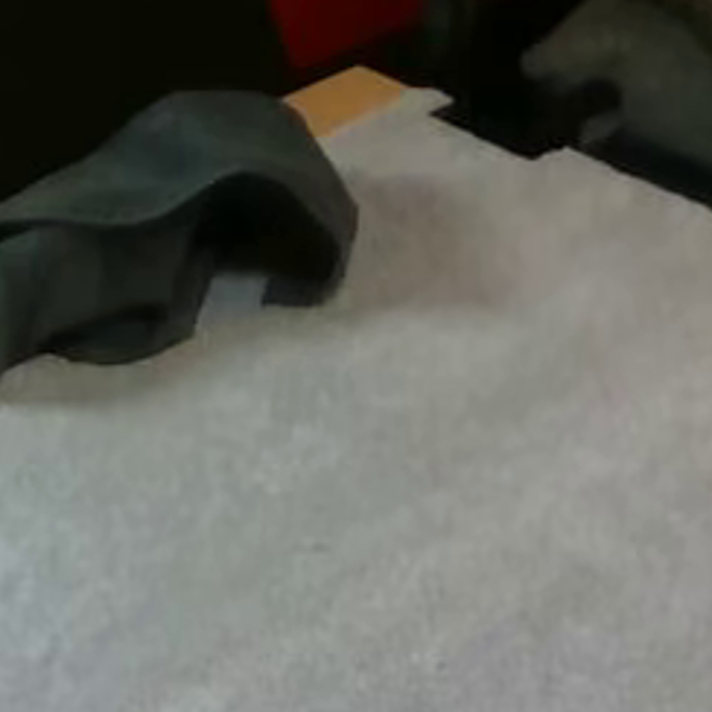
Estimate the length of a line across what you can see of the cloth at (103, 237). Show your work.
Physical size ≈ 8.4 cm
Edge pixels: (79, 161), (142, 356)
Size in pixels = √((142 - 79)² + (356 - 161)²) = 205 px
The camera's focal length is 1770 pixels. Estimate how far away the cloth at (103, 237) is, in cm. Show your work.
Distance = focal length × physical size / size in pixels = 1770 × 8.4 / 205 = 72.5 cm
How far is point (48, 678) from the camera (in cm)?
59.9
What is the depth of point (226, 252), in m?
0.762
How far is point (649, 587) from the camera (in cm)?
62.3
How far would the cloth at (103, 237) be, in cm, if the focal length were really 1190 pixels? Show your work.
Distance = focal length × physical size / size in pixels = 1190 × 8.4 / 205 = 48.8 cm
